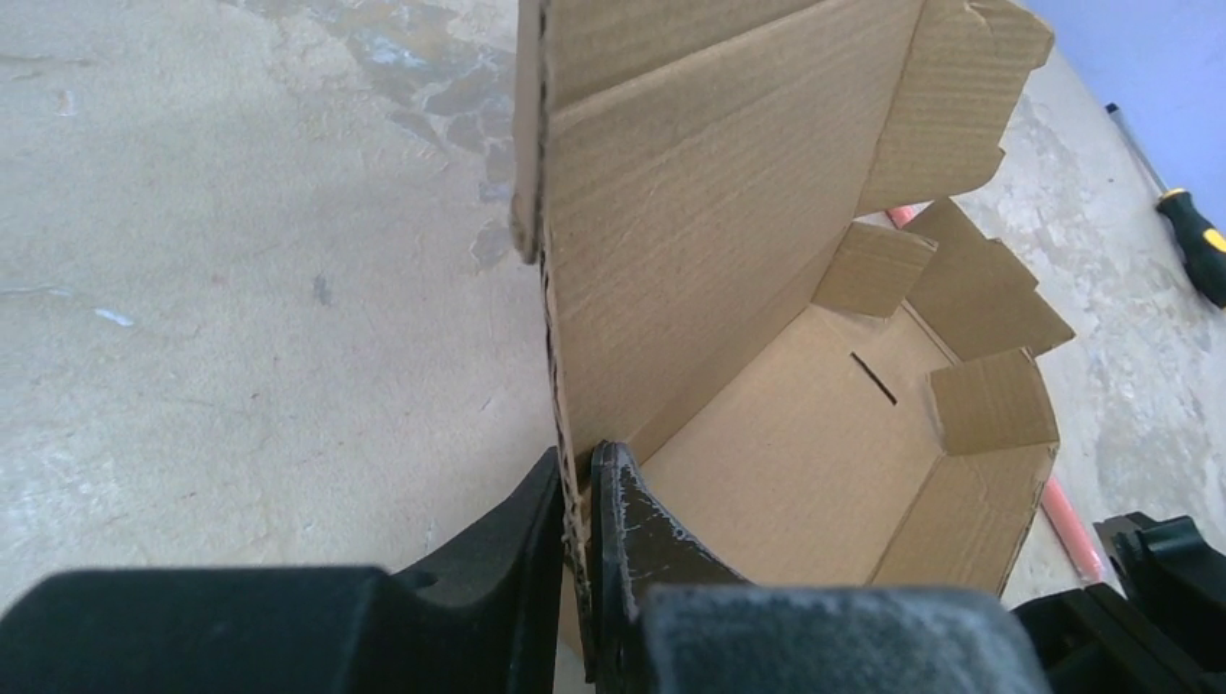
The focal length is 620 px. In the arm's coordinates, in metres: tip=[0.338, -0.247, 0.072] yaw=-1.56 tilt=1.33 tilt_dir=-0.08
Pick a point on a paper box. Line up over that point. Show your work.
Paper box: at (810, 434)
Going straight down, the gripper lands at: (589, 454)
Error right in the picture ~ 0.111 m
Error up in the picture ~ 0.038 m
Picture right, in the arm's axes = (cos(yaw), sin(yaw)) = (cos(-1.56), sin(-1.56)) = (0.011, -1.000)
Picture up, in the arm's axes = (-sin(yaw), cos(yaw)) = (1.000, 0.011)
Move = error right * picture right + error up * picture up = 0.111 * (0.011, -1.000) + 0.038 * (1.000, 0.011) = (0.039, -0.111) m
Goal = tip + move = (0.338, -0.247) + (0.039, -0.111) = (0.377, -0.358) m
Length of the move = sqrt(0.039**2 + (-0.111)**2) = 0.118 m
Lined up before moving (within 0.02 m)? 0.118 >= 0.02, so no
